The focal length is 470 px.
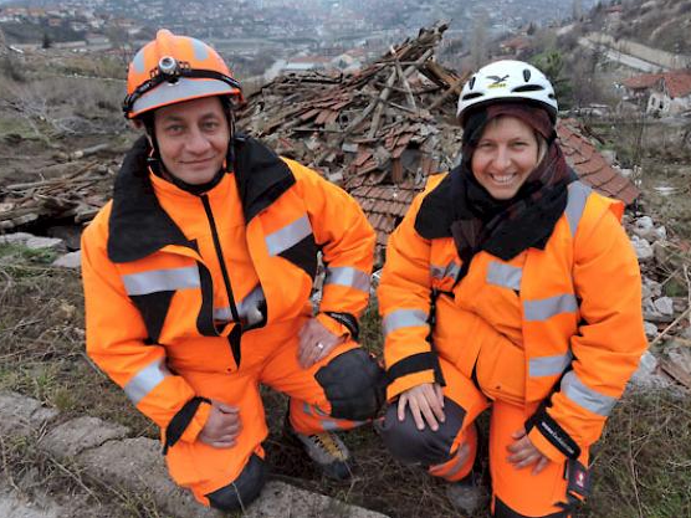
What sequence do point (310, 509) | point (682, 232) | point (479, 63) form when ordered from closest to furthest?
point (310, 509) → point (682, 232) → point (479, 63)

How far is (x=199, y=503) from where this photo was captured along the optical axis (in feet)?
7.36

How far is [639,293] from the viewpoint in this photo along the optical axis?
5.62ft

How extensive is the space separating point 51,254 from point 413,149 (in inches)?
216

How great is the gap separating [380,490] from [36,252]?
4.01 meters

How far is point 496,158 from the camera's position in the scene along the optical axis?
1.83m

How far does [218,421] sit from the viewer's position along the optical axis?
210 centimetres

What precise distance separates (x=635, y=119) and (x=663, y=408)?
2010cm

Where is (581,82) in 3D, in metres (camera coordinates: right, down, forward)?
(18.46, -13.83, 35.91)

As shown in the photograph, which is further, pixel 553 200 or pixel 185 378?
pixel 185 378

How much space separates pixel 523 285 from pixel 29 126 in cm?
1677

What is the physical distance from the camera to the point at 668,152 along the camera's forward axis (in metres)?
15.0

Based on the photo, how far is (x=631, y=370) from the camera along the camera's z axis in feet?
5.78

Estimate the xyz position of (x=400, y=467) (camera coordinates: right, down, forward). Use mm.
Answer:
(289, 1084, 2430)

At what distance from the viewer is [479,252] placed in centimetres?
195

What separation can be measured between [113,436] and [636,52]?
243 ft

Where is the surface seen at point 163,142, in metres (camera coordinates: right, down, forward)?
(-0.73, -0.47, 1.94)

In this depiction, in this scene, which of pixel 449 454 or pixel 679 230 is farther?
pixel 679 230

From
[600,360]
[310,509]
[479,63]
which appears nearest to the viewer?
[600,360]

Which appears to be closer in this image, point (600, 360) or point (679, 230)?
point (600, 360)

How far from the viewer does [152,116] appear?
6.37 ft

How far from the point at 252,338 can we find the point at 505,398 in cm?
120

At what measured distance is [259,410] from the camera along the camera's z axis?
2.40 metres
